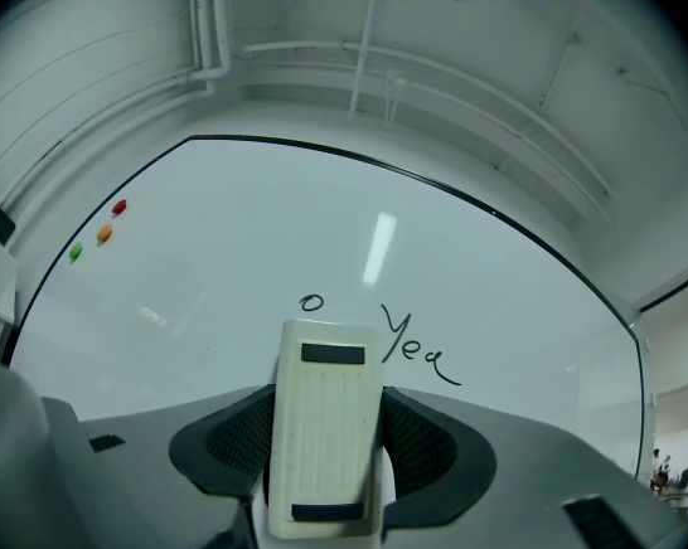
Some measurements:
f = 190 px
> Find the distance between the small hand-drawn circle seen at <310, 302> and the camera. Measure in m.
Roughly 0.134 m.
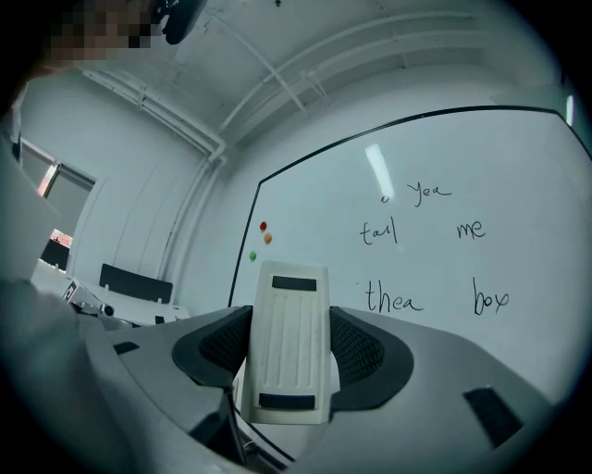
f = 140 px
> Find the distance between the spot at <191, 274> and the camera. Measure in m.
Roughly 1.478 m.
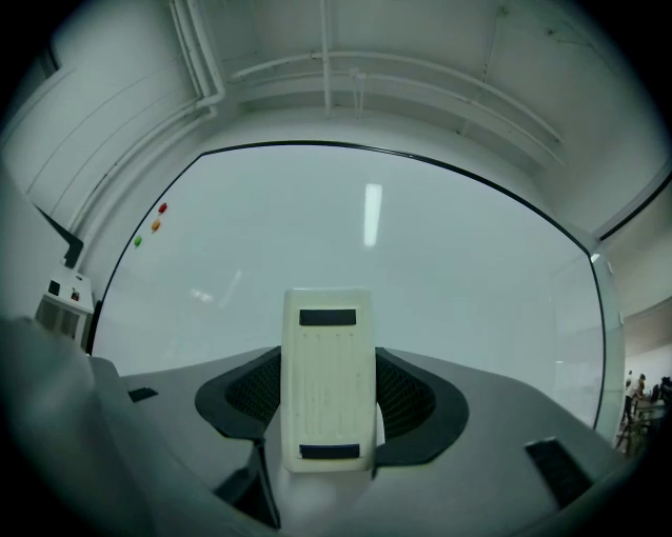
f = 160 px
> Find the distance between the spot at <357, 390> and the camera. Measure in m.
Roughly 0.073 m.
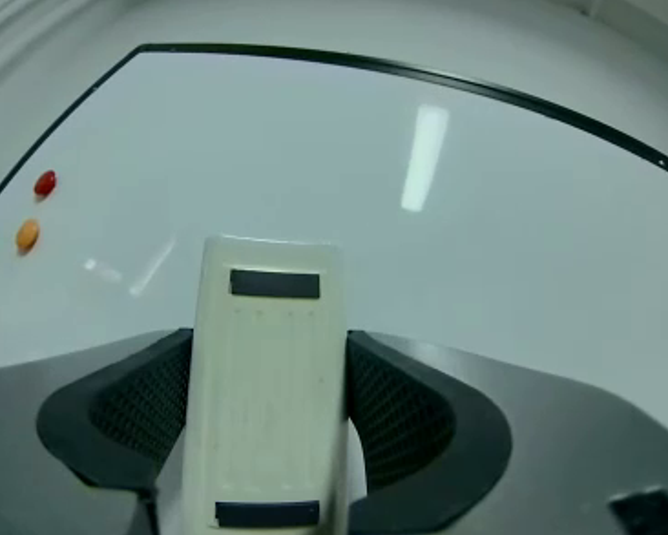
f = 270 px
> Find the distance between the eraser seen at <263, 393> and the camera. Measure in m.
Roughly 0.087 m.
